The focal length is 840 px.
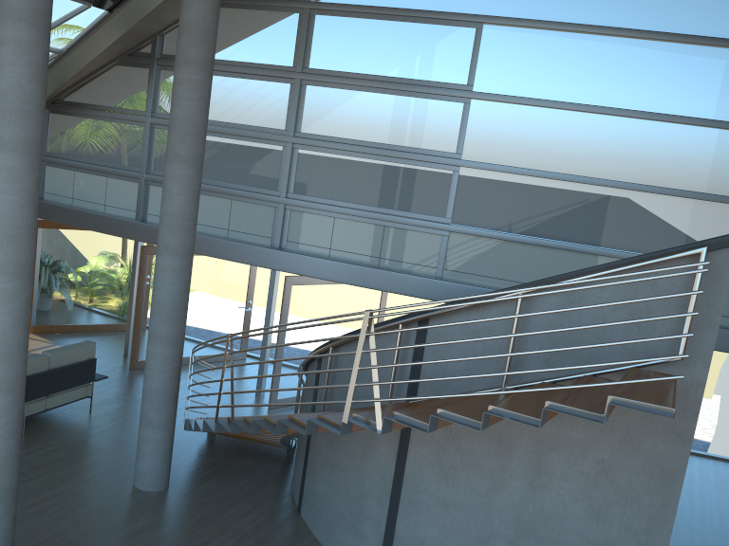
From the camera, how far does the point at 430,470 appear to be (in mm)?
6918

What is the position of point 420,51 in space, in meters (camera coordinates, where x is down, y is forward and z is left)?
(-2.97, 11.48, -0.74)

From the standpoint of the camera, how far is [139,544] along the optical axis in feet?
24.9

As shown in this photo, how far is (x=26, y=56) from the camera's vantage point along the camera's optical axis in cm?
604

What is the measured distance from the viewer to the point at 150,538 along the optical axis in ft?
25.4

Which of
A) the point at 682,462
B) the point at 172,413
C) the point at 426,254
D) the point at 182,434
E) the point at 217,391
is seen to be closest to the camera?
the point at 682,462

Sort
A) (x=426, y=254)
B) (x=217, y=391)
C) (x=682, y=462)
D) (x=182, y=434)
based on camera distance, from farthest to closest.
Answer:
(x=217, y=391) → (x=426, y=254) → (x=182, y=434) → (x=682, y=462)

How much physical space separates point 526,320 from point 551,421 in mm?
767

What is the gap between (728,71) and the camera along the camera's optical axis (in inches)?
419

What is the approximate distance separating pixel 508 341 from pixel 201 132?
3.81m

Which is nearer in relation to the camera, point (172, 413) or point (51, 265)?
point (172, 413)

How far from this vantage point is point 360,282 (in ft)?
38.5

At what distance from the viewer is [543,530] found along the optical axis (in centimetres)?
633

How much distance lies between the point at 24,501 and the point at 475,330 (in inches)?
190

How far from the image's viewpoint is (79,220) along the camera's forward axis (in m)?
13.6

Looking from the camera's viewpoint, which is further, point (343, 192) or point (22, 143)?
point (343, 192)

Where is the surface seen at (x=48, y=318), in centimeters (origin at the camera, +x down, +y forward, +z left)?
(80, 1439, 548)

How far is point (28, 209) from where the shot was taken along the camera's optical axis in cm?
626

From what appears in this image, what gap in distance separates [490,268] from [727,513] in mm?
4301

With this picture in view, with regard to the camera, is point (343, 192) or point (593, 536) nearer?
point (593, 536)

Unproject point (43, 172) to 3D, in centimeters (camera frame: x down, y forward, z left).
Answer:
(-175, 1440, 555)

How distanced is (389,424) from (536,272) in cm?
621

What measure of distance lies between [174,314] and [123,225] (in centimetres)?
515
